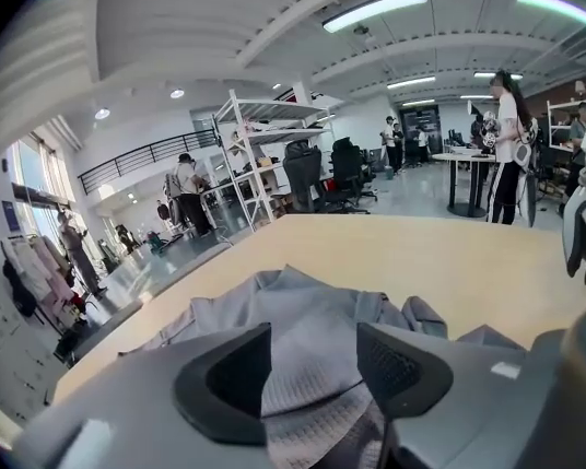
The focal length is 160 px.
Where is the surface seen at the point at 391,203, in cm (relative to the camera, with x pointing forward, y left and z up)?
(250.1, -167.1, 54.7)

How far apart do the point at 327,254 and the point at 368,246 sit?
0.284ft

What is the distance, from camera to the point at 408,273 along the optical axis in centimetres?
20.9

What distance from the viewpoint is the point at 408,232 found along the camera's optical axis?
12.16 inches

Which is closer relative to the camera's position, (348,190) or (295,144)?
(295,144)

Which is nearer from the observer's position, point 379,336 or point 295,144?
point 379,336

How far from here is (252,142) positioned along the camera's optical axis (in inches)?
84.88

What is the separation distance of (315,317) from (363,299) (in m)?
0.06

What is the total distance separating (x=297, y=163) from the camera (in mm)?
1608

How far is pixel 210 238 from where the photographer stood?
2.74 m

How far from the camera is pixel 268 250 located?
1.413 ft

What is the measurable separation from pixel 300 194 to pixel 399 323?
174.7cm

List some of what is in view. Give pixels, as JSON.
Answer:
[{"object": "white metal shelving rack", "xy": [252, 142]}]

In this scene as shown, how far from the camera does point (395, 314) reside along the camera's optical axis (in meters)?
0.14

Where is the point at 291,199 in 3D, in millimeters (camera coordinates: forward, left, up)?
(1989, 23, 425)

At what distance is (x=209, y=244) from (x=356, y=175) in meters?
2.35

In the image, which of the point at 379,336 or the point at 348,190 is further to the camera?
the point at 348,190

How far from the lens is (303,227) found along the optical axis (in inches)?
19.96
